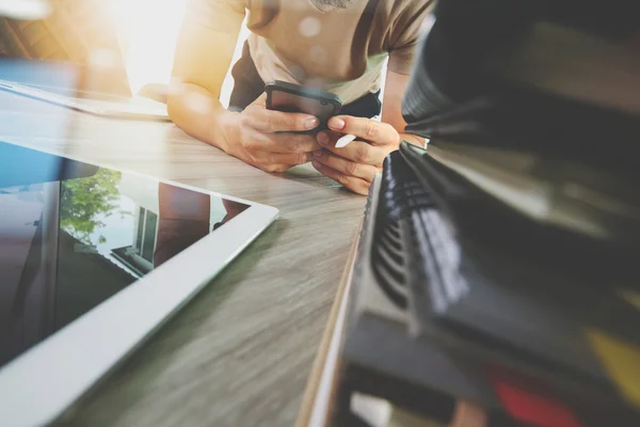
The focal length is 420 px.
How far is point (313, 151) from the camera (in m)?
0.494
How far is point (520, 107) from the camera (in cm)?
13.3
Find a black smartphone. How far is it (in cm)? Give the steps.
Pixel: (302, 100)
Edges: (265, 91), (339, 109)
Size in the image = sqrt((339 - 265)^2 + (109 - 91)^2) = 76 px
Actual size ≈ 7.5 cm
Distance = focal length * actual size / size in the image = 420 * 7.5 / 76 = 41.4 cm
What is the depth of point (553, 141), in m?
0.134
